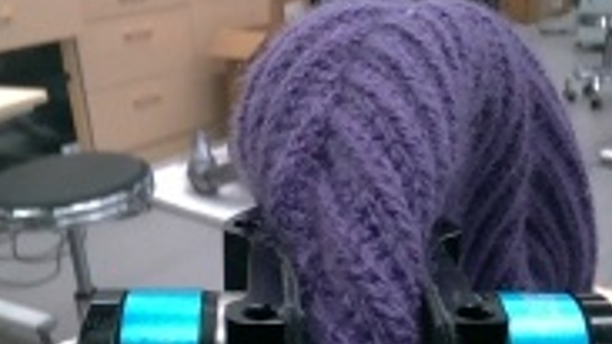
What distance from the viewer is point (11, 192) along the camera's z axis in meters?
1.24

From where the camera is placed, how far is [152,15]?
10.026 ft

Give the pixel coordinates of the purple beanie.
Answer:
(392, 248)

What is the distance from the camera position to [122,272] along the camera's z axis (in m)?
2.22

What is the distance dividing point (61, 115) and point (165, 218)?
686 millimetres

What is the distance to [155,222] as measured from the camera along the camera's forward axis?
8.465ft

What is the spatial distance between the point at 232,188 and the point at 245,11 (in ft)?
3.49

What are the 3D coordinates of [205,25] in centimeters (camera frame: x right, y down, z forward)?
(-45.0, -64.8, 327.3)

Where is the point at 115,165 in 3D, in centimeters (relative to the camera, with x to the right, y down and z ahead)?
(-35.6, -1.1, 134.1)

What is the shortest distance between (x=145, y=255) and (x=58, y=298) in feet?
1.12

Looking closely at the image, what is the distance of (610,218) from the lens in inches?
94.15

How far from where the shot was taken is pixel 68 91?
9.471ft

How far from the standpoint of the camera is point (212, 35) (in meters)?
3.31

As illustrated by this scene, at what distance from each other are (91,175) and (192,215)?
1270 millimetres

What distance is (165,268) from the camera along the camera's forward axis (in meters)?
2.23
